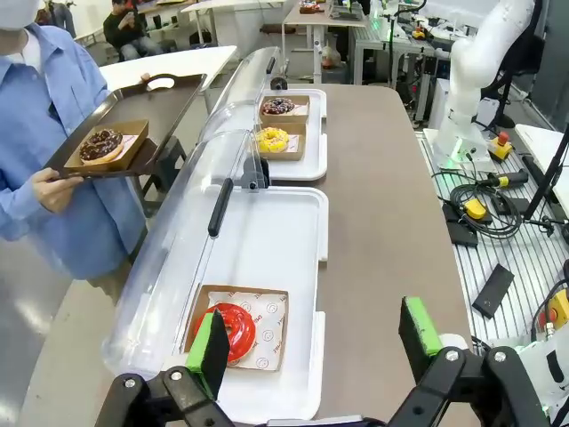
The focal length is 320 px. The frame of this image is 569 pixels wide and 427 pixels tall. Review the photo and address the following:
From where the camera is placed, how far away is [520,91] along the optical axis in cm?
305.7

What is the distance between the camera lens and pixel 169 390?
84 mm

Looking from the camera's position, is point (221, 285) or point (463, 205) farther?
point (463, 205)

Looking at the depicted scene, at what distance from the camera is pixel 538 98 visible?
2.701m

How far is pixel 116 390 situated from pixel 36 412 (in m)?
1.776

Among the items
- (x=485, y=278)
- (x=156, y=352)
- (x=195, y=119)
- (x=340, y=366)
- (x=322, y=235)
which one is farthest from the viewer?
(x=195, y=119)

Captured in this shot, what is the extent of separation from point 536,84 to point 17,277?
205.82 inches

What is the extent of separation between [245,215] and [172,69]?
108.0 centimetres

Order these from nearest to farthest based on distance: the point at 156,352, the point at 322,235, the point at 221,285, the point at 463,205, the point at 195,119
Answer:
the point at 156,352 → the point at 221,285 → the point at 322,235 → the point at 463,205 → the point at 195,119

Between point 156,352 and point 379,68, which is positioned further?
point 379,68

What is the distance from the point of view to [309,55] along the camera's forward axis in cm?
376.8

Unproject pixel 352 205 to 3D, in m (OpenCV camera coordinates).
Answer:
(0.143, -0.024, 0.658)

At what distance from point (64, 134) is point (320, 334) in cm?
64.6

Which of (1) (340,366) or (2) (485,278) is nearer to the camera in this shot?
(1) (340,366)

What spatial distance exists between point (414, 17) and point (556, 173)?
2.305 m

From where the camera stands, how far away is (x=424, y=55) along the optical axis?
205.6cm

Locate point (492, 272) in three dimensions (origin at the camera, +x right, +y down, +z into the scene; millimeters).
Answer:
(521, 137, 680)

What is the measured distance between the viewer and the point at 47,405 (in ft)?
3.537

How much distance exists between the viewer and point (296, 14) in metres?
2.071

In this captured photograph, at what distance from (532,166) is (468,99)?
1.446 feet

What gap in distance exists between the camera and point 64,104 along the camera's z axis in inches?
21.86

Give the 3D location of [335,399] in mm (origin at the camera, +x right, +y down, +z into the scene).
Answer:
(74, 257, 403)

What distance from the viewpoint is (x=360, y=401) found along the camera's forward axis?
0.397 meters
